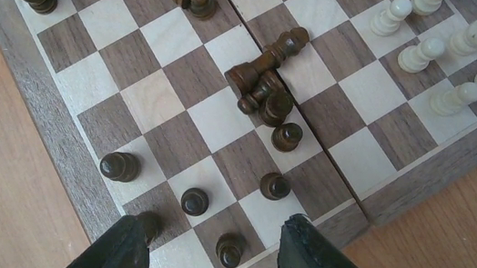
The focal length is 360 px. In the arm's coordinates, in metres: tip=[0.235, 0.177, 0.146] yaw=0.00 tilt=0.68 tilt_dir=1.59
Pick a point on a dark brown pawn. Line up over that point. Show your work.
Dark brown pawn: at (194, 199)
Going straight down, the gripper lands at: (214, 210)
Offset right in the picture: about -0.010 m
Offset up in the picture: about 0.007 m
Picture right, in the arm's axes = (cos(yaw), sin(yaw)) = (cos(0.00), sin(0.00)) = (1.000, 0.000)
Picture up, in the arm's axes = (-sin(yaw), cos(yaw)) = (0.000, 1.000)
Move = offset right * picture right + offset up * picture up = -0.010 * (1.000, 0.000) + 0.007 * (0.000, 1.000) = (-0.010, 0.007) m
Target = tip + move = (0.235, 0.177) + (-0.010, 0.007) = (0.225, 0.184) m
Length of the move = sqrt((-0.010)^2 + 0.007^2) = 0.012 m
Lined up already (within 0.02 m)? 0.012 < 0.02, so yes
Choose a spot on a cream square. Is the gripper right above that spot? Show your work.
Cream square: at (151, 99)
Going straight down, the gripper lands at: (214, 210)
Offset right in the picture: about -0.039 m
Offset up in the picture: about 0.065 m
Picture right, in the arm's axes = (cos(yaw), sin(yaw)) = (cos(0.00), sin(0.00)) = (1.000, 0.000)
Picture up, in the arm's axes = (-sin(yaw), cos(yaw)) = (0.000, 1.000)
Move = offset right * picture right + offset up * picture up = -0.039 * (1.000, 0.000) + 0.065 * (0.000, 1.000) = (-0.039, 0.065) m
Target = tip + move = (0.235, 0.177) + (-0.039, 0.065) = (0.196, 0.242) m
Length of the move = sqrt((-0.039)^2 + 0.065^2) = 0.076 m
Lined up (within 0.02 m)? 0.076 >= 0.02, so no
